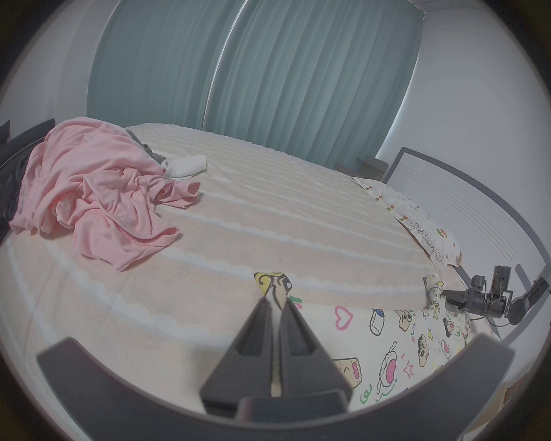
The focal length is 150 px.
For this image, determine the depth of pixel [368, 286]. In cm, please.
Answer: 20.1 centimetres
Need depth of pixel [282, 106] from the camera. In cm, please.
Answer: 101.6 centimetres
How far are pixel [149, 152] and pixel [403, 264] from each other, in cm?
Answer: 65.4 centimetres
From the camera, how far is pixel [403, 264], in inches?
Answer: 11.4 inches
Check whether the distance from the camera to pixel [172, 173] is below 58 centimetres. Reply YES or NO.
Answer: YES
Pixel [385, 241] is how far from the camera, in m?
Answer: 0.362 metres
